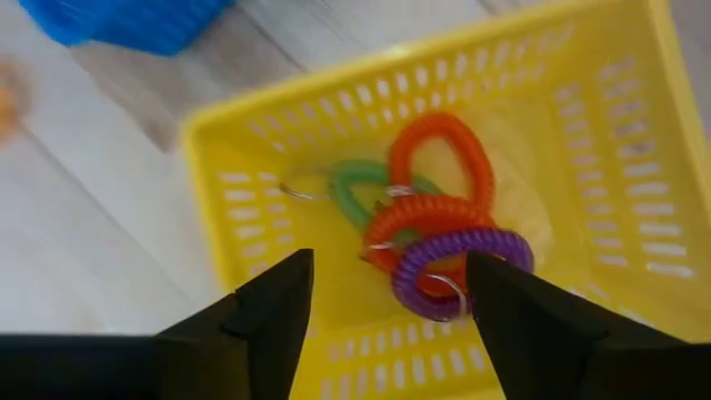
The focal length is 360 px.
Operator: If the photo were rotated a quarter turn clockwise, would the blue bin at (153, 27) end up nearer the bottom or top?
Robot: Top
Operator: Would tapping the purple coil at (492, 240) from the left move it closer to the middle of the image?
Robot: No
